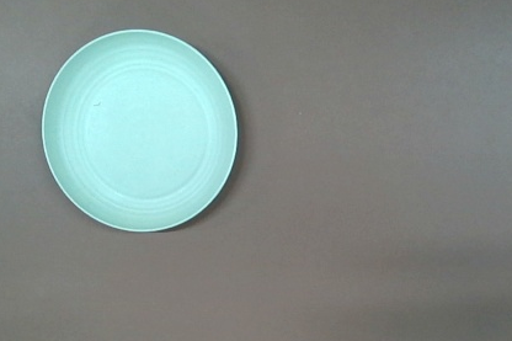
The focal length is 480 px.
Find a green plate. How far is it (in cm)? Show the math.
Location: (139, 118)
Opposite edges: (139, 30), (139, 230)
Span in the image = 230 - 30 = 200 px
Actual span ≈ 23.0 cm
Depth = focal length · actual span / span in the image = 480 · 23.0 / 200 = 55.2 cm
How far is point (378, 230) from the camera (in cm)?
57.1
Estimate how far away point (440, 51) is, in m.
0.53
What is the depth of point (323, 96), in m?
0.55
